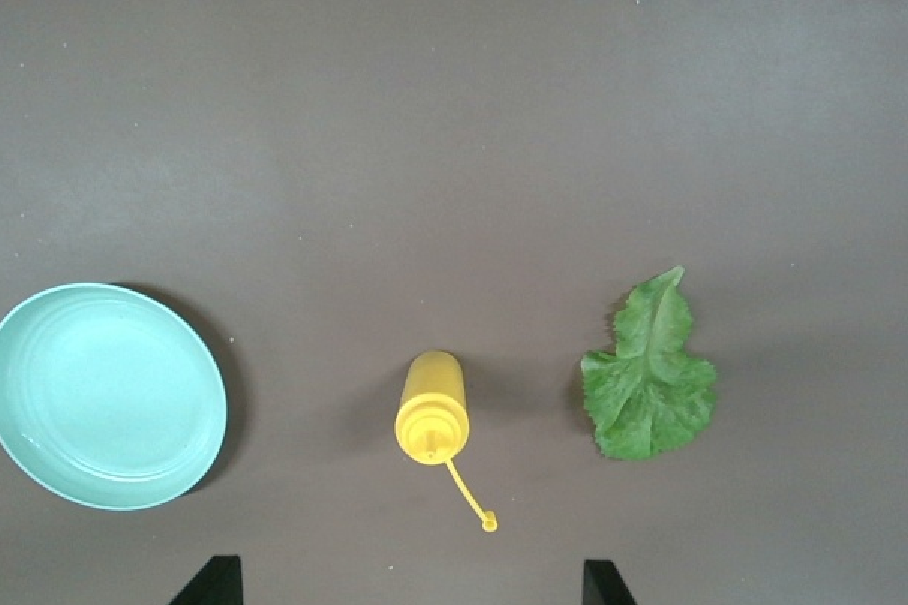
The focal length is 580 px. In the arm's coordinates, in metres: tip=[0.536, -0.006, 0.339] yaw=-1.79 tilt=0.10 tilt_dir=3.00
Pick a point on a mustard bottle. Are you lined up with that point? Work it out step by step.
Mustard bottle: pixel (430, 408)
Spot straight below the gripper: (436, 347)
Gap right in the picture ≈ -0.001 m
Gap up in the picture ≈ -0.011 m
Picture right, in the arm's axes = (cos(yaw), sin(yaw)) = (cos(-1.79), sin(-1.79)) = (-0.217, -0.976)
Picture up, in the arm's axes = (-sin(yaw), cos(yaw)) = (0.976, -0.217)
Move = gap right × picture right + gap up × picture up = -0.001 × (-0.217, -0.976) + (-0.011) × (0.976, -0.217) = (-0.011, 0.003) m
Target = tip + move = (0.536, -0.006) + (-0.011, 0.003) = (0.525, -0.003) m
Distance to move = √((-0.011)² + 0.003²) = 0.011 m
Lined up (within 0.02 m)? 0.011 < 0.02, so yes
